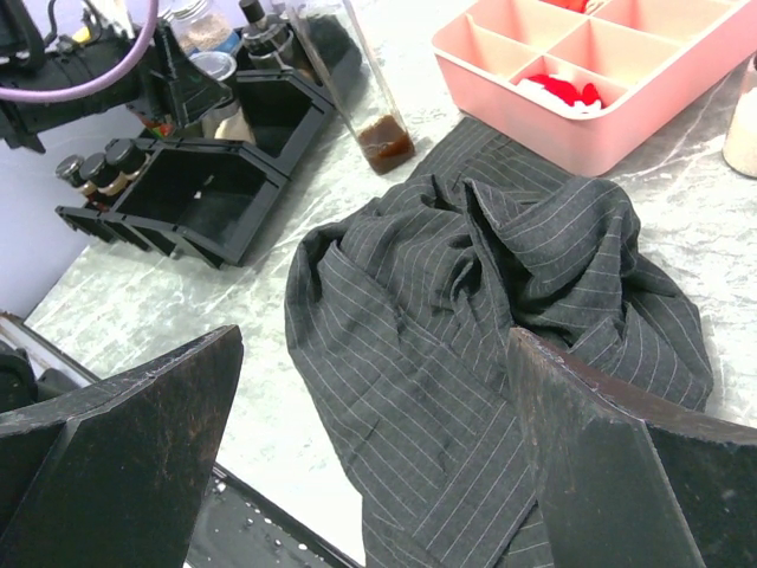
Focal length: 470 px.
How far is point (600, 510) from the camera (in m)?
0.082
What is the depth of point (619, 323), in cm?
27.6
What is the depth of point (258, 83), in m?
0.585
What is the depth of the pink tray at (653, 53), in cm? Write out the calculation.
Real size ≈ 24.3 cm
Edges: (450, 88), (707, 88)
Size in the image = 707 - 450 = 257 px
Depth = focal length × real size / size in the image = 470 × 24.3 / 257 = 44.4 cm
